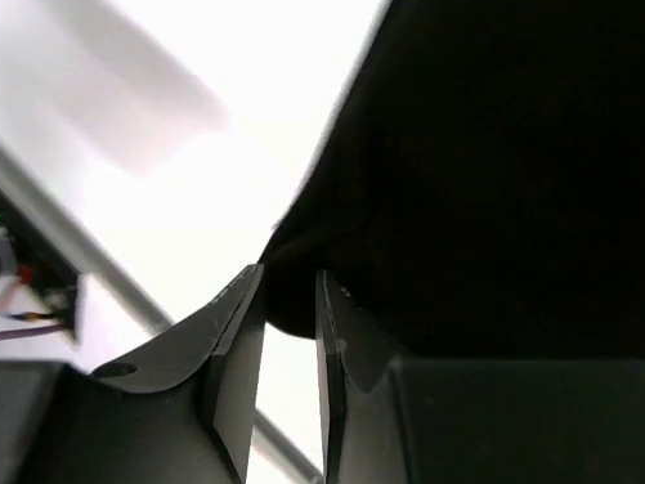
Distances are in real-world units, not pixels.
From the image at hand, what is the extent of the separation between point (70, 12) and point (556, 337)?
254 mm

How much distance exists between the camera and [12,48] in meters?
0.278

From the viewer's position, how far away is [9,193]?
0.377 metres

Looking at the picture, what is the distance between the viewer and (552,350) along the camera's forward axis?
176 millimetres

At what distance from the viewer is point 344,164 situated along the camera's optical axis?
174 mm

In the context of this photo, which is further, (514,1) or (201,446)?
(514,1)

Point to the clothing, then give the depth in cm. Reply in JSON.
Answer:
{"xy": [542, 103], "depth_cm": 14.1}

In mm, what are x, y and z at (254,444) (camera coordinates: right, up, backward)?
(-44, -130, -326)

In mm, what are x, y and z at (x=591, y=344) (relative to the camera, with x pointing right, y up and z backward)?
(89, -34, -170)

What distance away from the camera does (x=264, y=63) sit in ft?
0.601

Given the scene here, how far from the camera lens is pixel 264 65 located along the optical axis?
184mm

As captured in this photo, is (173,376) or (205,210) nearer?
(173,376)

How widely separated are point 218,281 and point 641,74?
20.6 centimetres

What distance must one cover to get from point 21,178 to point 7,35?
0.376 ft

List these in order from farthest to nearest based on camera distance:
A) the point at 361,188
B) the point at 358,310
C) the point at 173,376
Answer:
the point at 361,188 → the point at 358,310 → the point at 173,376

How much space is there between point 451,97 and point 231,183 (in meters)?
0.110

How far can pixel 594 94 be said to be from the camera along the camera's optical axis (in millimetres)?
134

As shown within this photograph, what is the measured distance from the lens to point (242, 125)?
0.204m
